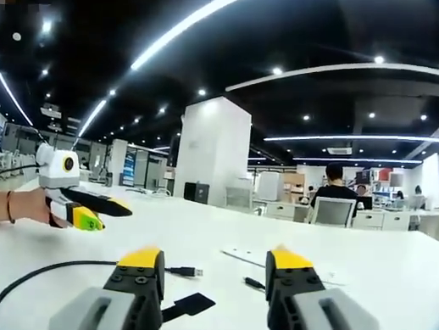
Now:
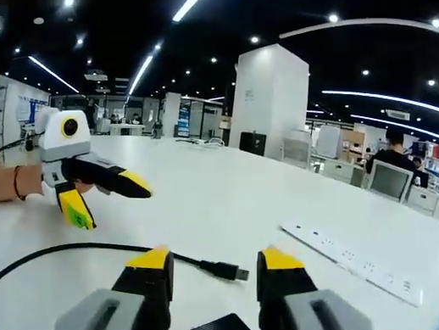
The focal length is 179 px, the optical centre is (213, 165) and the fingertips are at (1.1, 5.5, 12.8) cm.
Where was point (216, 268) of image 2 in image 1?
[181, 271]
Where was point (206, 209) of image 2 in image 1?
[166, 241]
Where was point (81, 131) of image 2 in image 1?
[75, 168]
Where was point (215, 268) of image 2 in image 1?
[180, 270]
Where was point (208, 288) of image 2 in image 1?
[179, 282]
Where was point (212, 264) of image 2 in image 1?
[177, 268]
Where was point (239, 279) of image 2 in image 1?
[197, 275]
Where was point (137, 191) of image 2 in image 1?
[122, 211]
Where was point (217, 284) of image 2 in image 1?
[184, 280]
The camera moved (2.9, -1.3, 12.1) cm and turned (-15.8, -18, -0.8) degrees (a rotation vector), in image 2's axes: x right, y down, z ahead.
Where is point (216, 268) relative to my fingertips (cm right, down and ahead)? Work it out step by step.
Match in image 1: (181, 271)
Lens distortion: too large to triangulate
Depth by eye ≈ 16.0 cm
Right of the camera ≈ 0.3 cm
Down from the camera ≈ 10.5 cm
Offset = (right, down, depth) - fingertips = (0.3, 10.5, 16.0) - (1.1, 5.5, 12.8) = (-0.8, 5.0, 3.2) cm
Would the fingertips close on that exact spot? no
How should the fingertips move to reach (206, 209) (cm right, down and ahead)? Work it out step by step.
Match in image 1: (166, 241)
Lens distortion: too large to triangulate
Depth by eye ≈ 32.2 cm
Right of the camera ≈ -1.4 cm
Down from the camera ≈ 8.1 cm
Offset = (right, down, depth) - fingertips = (-1.4, 8.1, 32.2) - (1.1, 5.5, 12.8) = (-2.5, 2.6, 19.4) cm
Would the fingertips close on that exact spot? no
